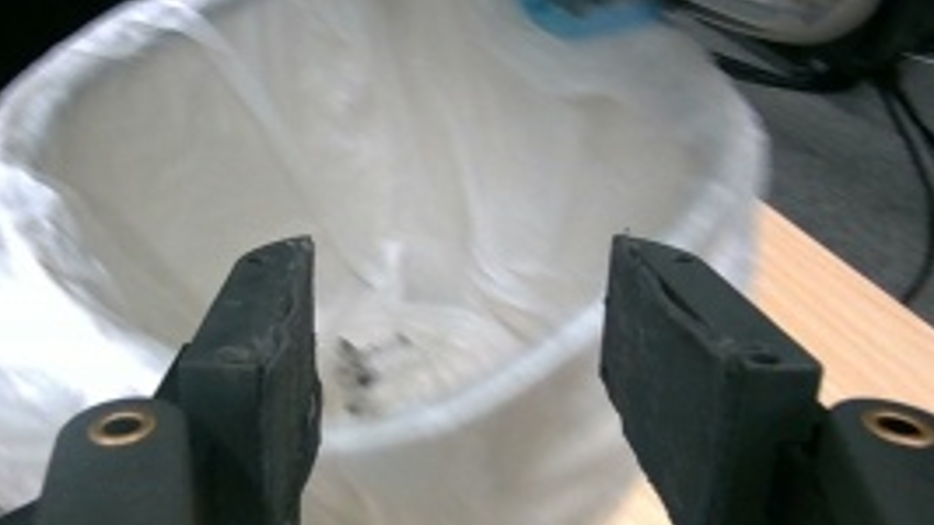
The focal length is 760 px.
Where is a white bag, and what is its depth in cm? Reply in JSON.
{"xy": [183, 176], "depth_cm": 30.5}
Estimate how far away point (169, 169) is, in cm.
29.8
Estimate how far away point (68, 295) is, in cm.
17.7
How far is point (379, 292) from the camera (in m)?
0.396
